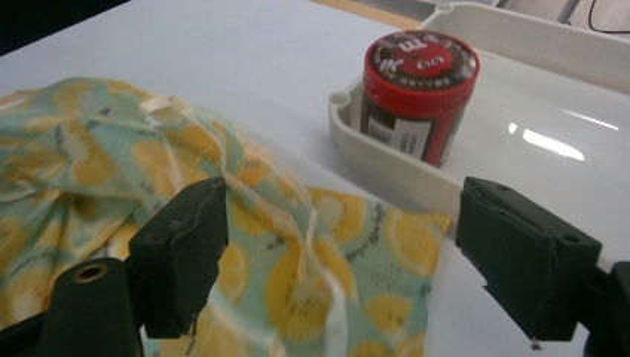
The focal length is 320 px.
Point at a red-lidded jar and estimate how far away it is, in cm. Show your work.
Location: (421, 72)
Edge pixels: (389, 145), (435, 33)
Apparent size = sqrt((435 - 389)^2 + (145 - 33)^2) = 121 px
Physical size: about 7.2 cm
Depth = focal length * physical size / apparent size = 320 * 7.2 / 121 = 19.0 cm
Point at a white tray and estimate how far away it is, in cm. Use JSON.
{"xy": [541, 142], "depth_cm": 24.0}
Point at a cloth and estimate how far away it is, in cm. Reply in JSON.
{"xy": [320, 292], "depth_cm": 15.2}
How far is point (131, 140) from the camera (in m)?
0.19
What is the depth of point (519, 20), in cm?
28.1
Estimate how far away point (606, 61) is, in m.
0.26
